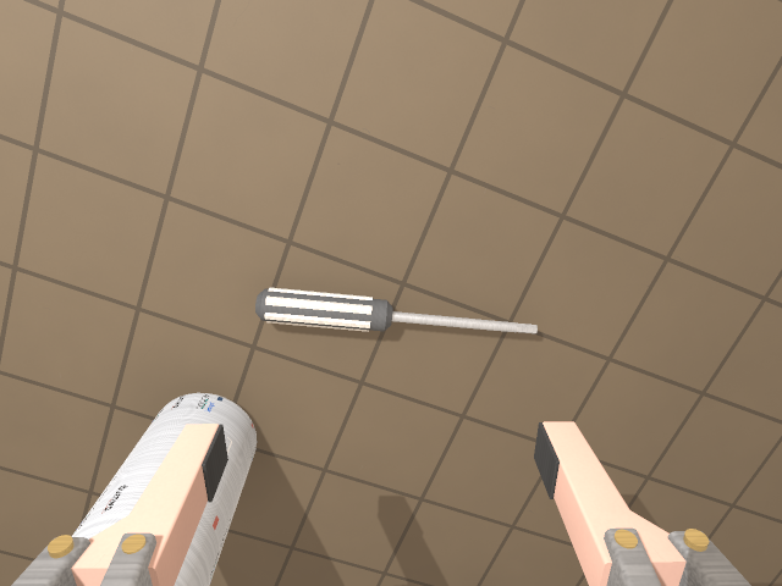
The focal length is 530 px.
**Question:** Distance of the can at (152,458) from the gripper fingertips? Measure in cm. Number only.
**Answer:** 11.6

**Question:** what in-plane offset gets the end effector aligned with the spot at pixel (516,582) in the wrist cam view
Measure in cm. Number only. Count right and up as positive.
**Answer:** (8.0, -18.8)

**Question:** How far across, left or right, is the screwdriver at (356,313) from the jaws? Measure in cm. Number only. Count right as positive.
**Answer:** -1.2

**Question:** I'd like the distance from the camera to the screwdriver at (356,313). Measure in cm. Number only.
**Answer:** 24.3

**Question:** How far sideways, vertically and forward or back is the spot at pixel (328,68) from the tool tip? Measure in cm. Number only. Count right and up and forward as positive.
**Answer:** (-2.2, 9.9, 11.9)

**Question:** The spot at pixel (352,496): how do the jaws need to move on all three axes to get there? Measure in cm. Number only. Use signs: + is right and up and forward.
**Answer:** (-1.7, -12.1, 10.1)

